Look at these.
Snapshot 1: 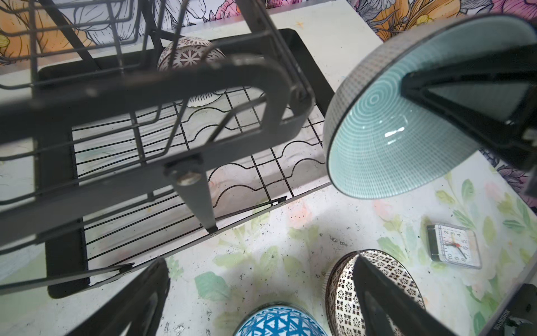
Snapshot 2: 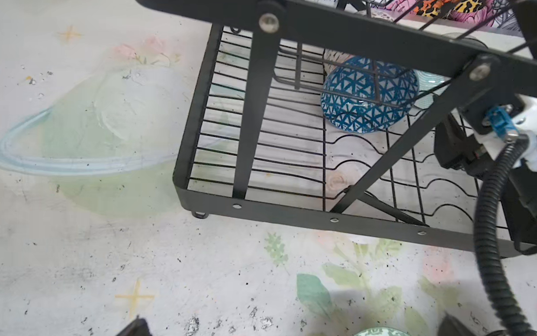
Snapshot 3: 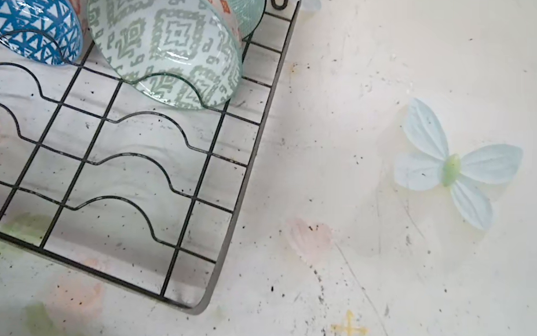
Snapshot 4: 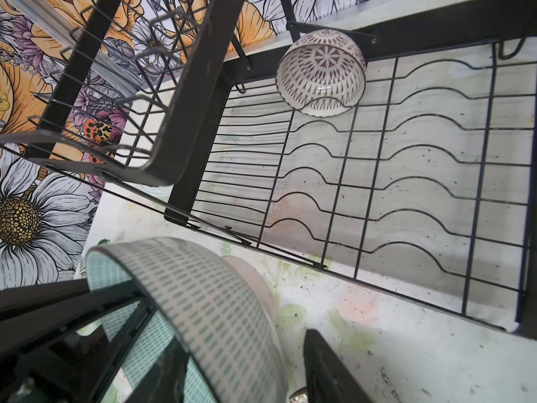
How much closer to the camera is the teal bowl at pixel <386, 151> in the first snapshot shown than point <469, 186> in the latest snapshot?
3.0 in.

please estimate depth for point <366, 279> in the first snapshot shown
3.4 in.

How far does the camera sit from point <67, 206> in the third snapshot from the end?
12.3 in.

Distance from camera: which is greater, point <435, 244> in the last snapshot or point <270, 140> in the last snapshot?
Point <270, 140> in the last snapshot.

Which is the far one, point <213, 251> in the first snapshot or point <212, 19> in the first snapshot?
Point <212, 19> in the first snapshot.

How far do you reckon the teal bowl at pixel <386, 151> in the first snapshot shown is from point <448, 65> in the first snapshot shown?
2.6 in.

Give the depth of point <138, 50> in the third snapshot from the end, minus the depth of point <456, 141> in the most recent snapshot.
6.0 in.

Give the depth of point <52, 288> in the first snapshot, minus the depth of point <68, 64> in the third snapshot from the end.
-8.0 in.

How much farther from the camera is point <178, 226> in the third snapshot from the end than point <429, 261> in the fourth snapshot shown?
2.6 in.

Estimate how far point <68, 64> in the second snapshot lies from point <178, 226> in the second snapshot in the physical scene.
9.3 in.

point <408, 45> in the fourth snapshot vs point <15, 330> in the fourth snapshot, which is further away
Point <408, 45> in the fourth snapshot.

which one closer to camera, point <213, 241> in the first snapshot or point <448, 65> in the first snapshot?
Point <448, 65> in the first snapshot.

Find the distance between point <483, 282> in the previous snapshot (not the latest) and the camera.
12.5 in.

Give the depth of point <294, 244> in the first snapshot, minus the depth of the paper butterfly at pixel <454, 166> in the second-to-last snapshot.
-2.1 in.

